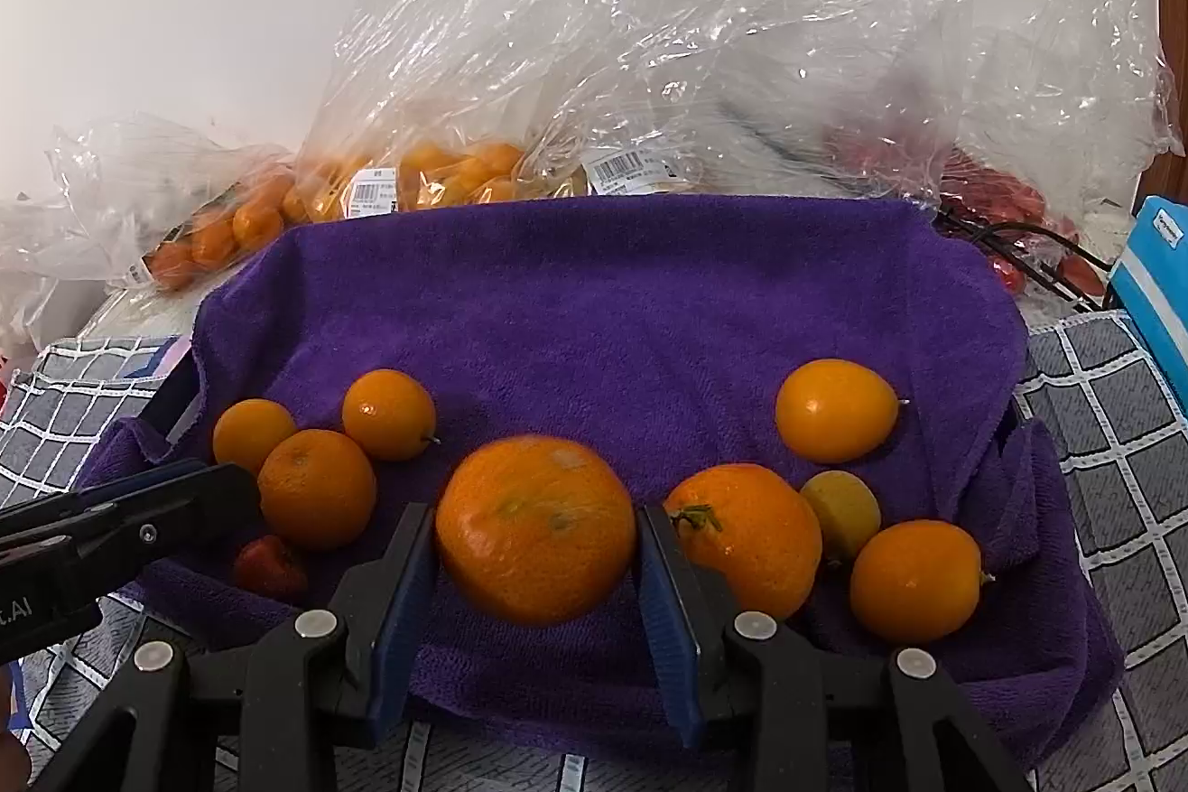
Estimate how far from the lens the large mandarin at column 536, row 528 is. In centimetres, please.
Close to 10 centimetres.
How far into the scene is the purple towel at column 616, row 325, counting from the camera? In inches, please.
I'd estimate 9 inches.
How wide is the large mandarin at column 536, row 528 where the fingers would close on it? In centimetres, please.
roughly 4 centimetres
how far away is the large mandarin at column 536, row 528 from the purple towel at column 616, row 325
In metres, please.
Roughly 0.14 metres.
